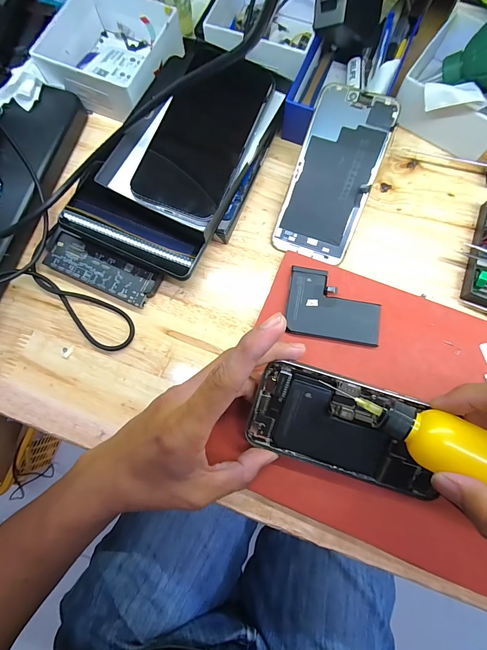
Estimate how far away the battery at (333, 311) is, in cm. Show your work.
Opposite edges: (287, 298), (380, 314)
Actual size ~ 7.8 cm
Size in the image = sqrt((380 - 287)**2 + (314 - 298)**2) = 94 px
Focal length ~ 320 px
Distance from the camera = focal length * actual size / size in the image = 320 * 7.8 / 94 = 26.6 cm
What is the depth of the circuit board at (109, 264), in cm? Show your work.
Opposite edges: (47, 244), (154, 295)
Actual size ~ 10.4 cm
Size in the image = sqrt((154 - 47)**2 + (295 - 244)**2) = 119 px
Distance from the camera = focal length * actual size / size in the image = 320 * 10.4 / 119 = 28.0 cm
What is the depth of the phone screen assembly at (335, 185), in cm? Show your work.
Opposite edges: (365, 91), (305, 255)
Actual size ~ 15.1 cm
Size in the image = sqrt((365 - 305)**2 + (255 - 91)**2) = 175 px
Distance from the camera = focal length * actual size / size in the image = 320 * 15.1 / 175 = 27.6 cm
